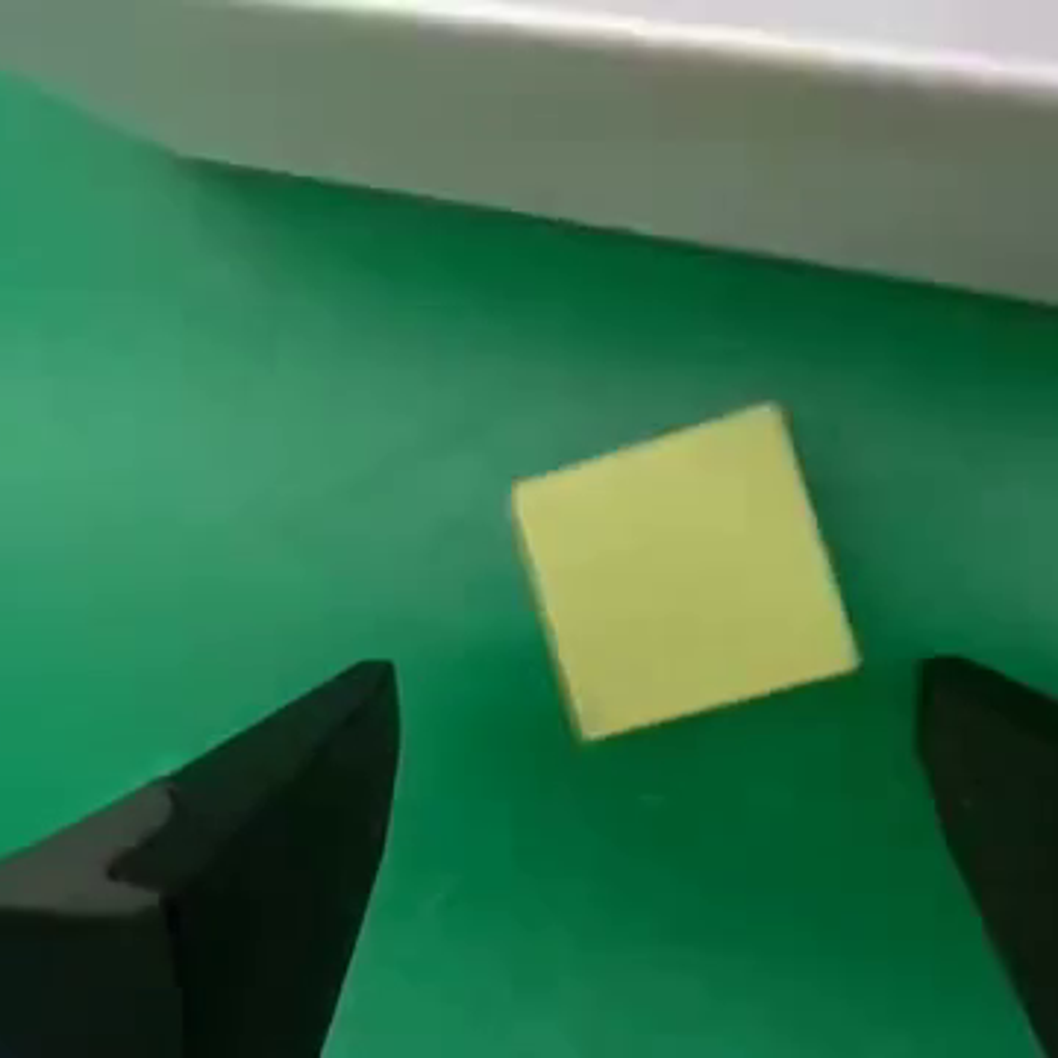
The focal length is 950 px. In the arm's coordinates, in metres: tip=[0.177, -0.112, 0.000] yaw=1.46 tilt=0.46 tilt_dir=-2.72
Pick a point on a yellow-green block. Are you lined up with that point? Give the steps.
Yellow-green block: at (692, 606)
Where the gripper would land: (655, 694)
Offset right in the image: about 0.005 m
Offset up in the image: about 0.011 m
Image right, in the arm's axes = (cos(yaw), sin(yaw)) = (cos(1.46), sin(1.46)) = (0.111, 0.994)
Image up, in the arm's axes = (-sin(yaw), cos(yaw)) = (-0.994, 0.111)
Move = offset right * image right + offset up * image up = 0.005 * (0.111, 0.994) + 0.011 * (-0.994, 0.111) = (-0.010, 0.006) m
Target = tip + move = (0.177, -0.112) + (-0.010, 0.006) = (0.167, -0.106) m
Length of the move = sqrt((-0.010)^2 + 0.006^2) = 0.012 m
Lined up (within 0.02 m)? 0.012 < 0.02, so yes
